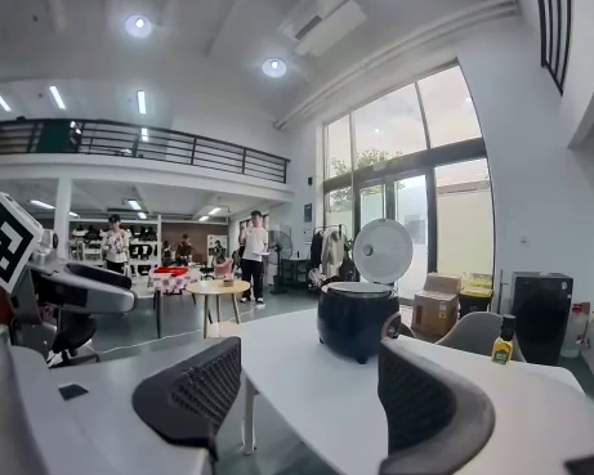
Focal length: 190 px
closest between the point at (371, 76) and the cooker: the cooker
